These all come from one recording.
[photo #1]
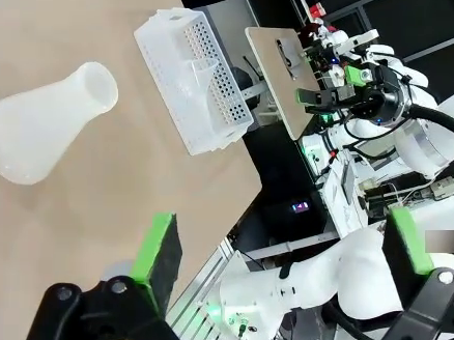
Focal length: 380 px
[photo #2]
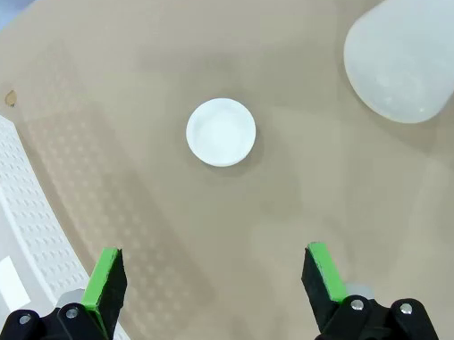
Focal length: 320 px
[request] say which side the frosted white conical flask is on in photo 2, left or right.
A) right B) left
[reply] A
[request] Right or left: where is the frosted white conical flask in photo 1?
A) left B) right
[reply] A
